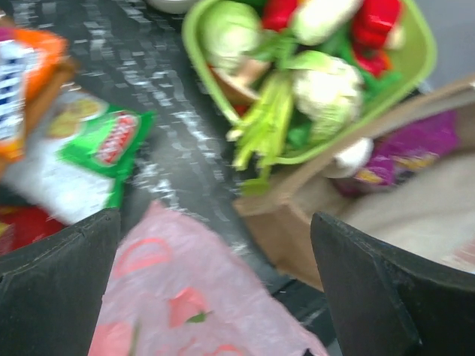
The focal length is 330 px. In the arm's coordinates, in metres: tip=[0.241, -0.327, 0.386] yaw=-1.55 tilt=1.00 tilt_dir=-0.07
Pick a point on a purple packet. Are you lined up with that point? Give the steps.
Purple packet: pixel (406, 149)
Going straight down, the gripper lands at: (184, 216)
Error right in the picture ≈ 0.295 m
Error up in the picture ≈ 0.090 m
Picture right, in the arm's axes = (cos(yaw), sin(yaw)) = (cos(-1.55), sin(-1.55)) = (0.021, -1.000)
Picture up, in the arm's axes = (-sin(yaw), cos(yaw)) = (1.000, 0.021)
Move = error right * picture right + error up * picture up = 0.295 * (0.021, -1.000) + 0.090 * (1.000, 0.021) = (0.096, -0.293) m
Goal = tip + move = (0.241, -0.327) + (0.096, -0.293) = (0.337, -0.620) m
Length of the move = sqrt(0.096^2 + (-0.293)^2) = 0.308 m
Lined up (within 0.02 m)? 0.308 >= 0.02, so no
